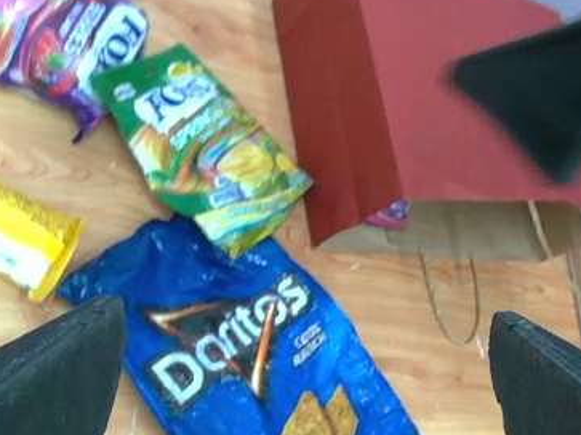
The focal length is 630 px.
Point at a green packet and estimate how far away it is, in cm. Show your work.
Location: (204, 152)
Edges: (120, 67), (274, 229)
Size in pixels = √((274 − 120)² + (229 − 67)²) = 224 px
Real size ≈ 16.5 cm
Distance = focal length × real size ÷ size in pixels = 630 × 16.5 ÷ 224 = 46.4 cm
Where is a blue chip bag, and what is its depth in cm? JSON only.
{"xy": [256, 376], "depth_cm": 43.5}
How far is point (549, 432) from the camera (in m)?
0.110
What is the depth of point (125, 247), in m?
0.421
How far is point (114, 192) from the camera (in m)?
0.452
